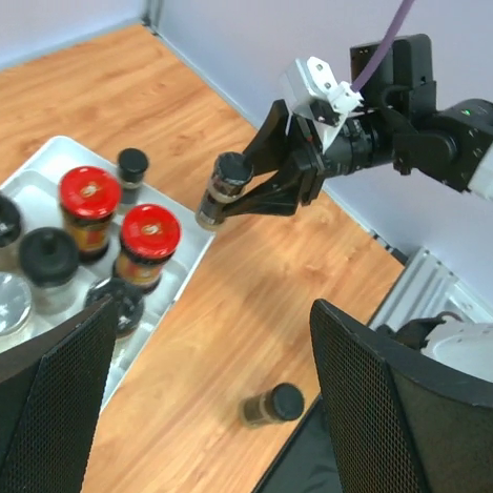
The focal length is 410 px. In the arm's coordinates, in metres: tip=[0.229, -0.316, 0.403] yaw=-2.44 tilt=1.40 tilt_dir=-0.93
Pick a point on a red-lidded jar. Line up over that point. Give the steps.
Red-lidded jar: pixel (88, 189)
Going straight down, the gripper lands at: (113, 436)
Offset right in the picture ≈ -0.069 m
Offset up in the picture ≈ 0.230 m
Picture right, in the arm's axes = (cos(yaw), sin(yaw)) = (cos(-2.44), sin(-2.44)) = (-0.764, -0.645)
Picture up, in the arm's axes = (-sin(yaw), cos(yaw)) = (0.645, -0.764)
Move = offset right × picture right + offset up × picture up = -0.069 × (-0.764, -0.645) + 0.230 × (0.645, -0.764) = (0.201, -0.131) m
New position = tip + move = (0.229, -0.316) + (0.201, -0.131) = (0.430, -0.447) m
Length of the move = √(0.201² + (-0.131)²) = 0.240 m
Already lined up (within 0.02 m)? 0.240 ≥ 0.02, so no
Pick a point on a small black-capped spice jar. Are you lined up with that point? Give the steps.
Small black-capped spice jar: pixel (280, 405)
Going straight down, the gripper lands at: (113, 436)
Offset right in the picture ≈ 0.165 m
Offset up in the picture ≈ 0.027 m
Picture right, in the arm's axes = (cos(yaw), sin(yaw)) = (cos(-2.44), sin(-2.44)) = (-0.764, -0.645)
Picture up, in the arm's axes = (-sin(yaw), cos(yaw)) = (0.645, -0.764)
Move = offset right × picture right + offset up × picture up = 0.165 × (-0.764, -0.645) + 0.027 × (0.645, -0.764) = (-0.109, -0.127) m
New position = tip + move = (0.229, -0.316) + (-0.109, -0.127) = (0.120, -0.443) m
Length of the move = √((-0.109)² + (-0.127)²) = 0.167 m
Lined up (within 0.02 m)? 0.167 ≥ 0.02, so no
